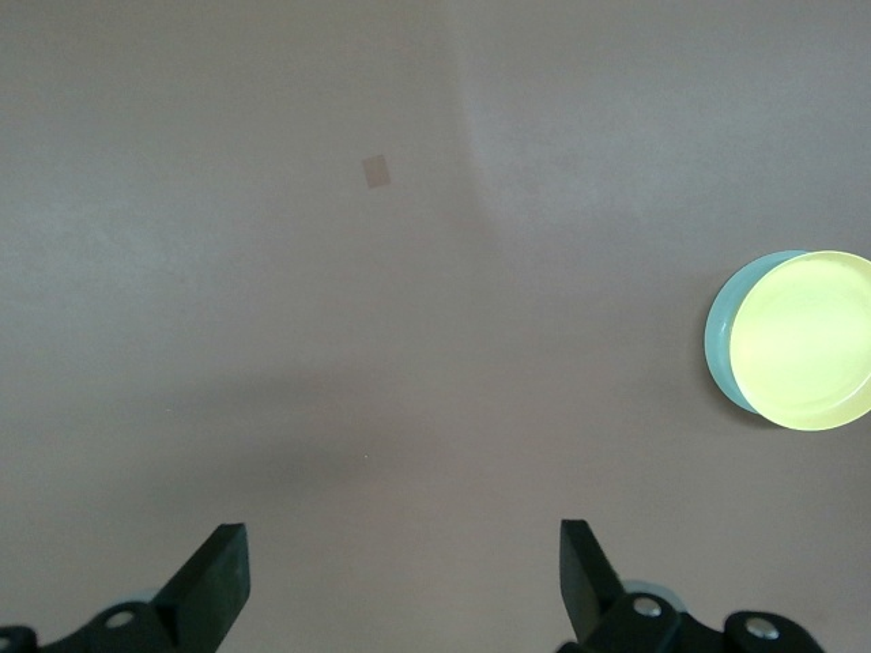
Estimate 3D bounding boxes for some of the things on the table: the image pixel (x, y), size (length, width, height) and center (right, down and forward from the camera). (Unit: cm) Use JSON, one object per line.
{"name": "light blue bowl", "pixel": [720, 319], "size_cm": [17.0, 7.1, 2.8], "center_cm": [32.1, -0.2, 54.7]}

